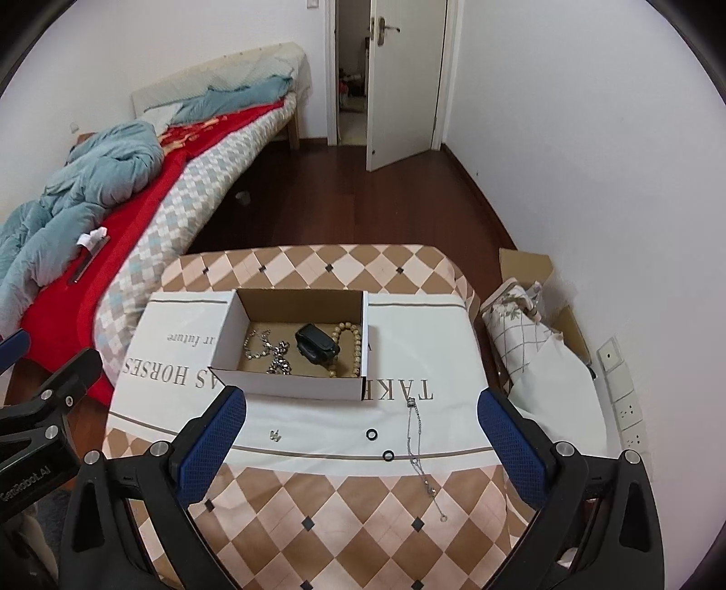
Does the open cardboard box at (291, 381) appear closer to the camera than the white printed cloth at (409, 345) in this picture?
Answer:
Yes
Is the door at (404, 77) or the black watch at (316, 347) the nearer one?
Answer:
The black watch
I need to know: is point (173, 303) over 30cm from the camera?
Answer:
Yes
